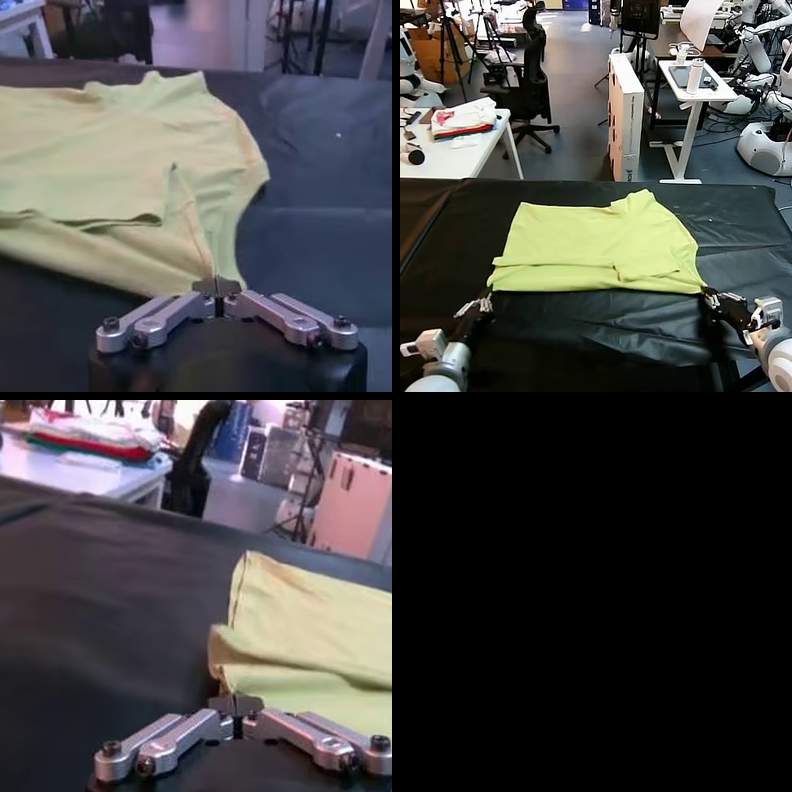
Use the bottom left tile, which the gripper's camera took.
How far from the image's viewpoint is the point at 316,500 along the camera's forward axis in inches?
153.73

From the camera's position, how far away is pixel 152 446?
947mm

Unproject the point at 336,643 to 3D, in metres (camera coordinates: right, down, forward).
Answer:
(0.122, 0.041, 0.347)

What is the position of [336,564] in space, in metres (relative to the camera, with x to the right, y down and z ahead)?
(0.197, -0.044, 0.562)

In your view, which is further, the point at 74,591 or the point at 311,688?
the point at 74,591

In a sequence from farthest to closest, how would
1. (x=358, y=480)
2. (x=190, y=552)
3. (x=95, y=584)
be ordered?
(x=358, y=480) → (x=190, y=552) → (x=95, y=584)

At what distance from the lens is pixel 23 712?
0.733 ft

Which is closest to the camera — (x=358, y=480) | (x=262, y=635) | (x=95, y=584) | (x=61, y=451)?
(x=262, y=635)

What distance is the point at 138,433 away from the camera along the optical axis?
95.2cm

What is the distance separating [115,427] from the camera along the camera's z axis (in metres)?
0.964

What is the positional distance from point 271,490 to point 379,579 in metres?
5.291

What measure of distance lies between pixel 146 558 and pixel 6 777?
300 mm

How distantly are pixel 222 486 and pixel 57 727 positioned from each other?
16.708 feet

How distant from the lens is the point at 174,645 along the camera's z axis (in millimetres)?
312

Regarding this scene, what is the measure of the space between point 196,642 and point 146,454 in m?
0.737

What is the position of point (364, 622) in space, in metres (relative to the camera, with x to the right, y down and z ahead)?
(0.169, 0.027, 0.397)

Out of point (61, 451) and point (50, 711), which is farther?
point (61, 451)

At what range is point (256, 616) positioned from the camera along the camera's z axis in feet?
1.208

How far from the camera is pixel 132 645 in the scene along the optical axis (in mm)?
301

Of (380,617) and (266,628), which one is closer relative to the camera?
(266,628)

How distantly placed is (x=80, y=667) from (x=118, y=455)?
77.1 cm

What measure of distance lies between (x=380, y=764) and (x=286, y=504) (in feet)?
13.392

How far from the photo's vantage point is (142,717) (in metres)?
0.237
